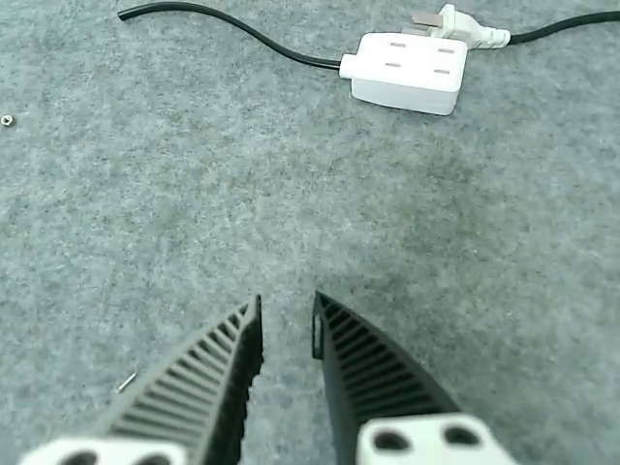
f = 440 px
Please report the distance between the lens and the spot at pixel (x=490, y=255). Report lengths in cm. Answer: It's roughly 18.7 centimeters from the lens.
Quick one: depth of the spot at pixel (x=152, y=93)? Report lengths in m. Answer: Approximately 0.222 meters.
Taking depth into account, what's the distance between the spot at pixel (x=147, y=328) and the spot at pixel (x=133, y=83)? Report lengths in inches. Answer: Looks like 5.0 inches.
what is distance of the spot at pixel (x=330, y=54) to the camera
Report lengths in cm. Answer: It's 23.0 centimeters away.
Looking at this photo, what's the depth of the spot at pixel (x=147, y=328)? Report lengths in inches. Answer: About 7.1 inches from the camera.
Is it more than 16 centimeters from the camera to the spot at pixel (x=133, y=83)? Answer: Yes.
